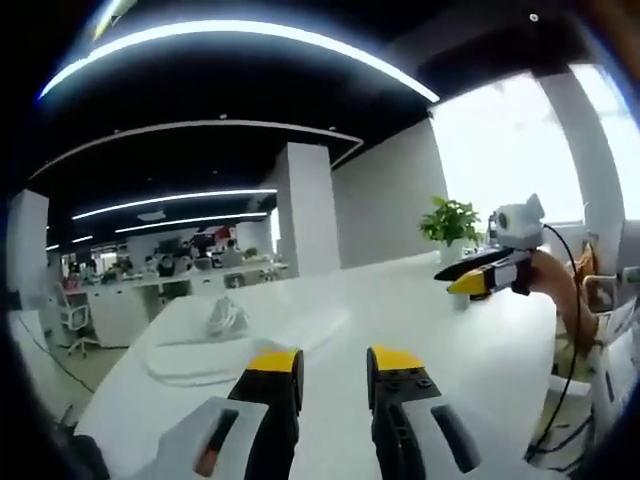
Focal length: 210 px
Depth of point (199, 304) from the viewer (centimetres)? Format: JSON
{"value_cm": 68.5}
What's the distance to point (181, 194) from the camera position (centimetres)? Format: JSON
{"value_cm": 390.7}
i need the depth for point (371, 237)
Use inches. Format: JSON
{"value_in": 139.4}
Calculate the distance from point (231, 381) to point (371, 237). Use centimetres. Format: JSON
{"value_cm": 344.5}
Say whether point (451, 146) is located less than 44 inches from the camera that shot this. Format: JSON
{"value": false}
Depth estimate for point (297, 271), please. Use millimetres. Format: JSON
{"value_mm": 3022}
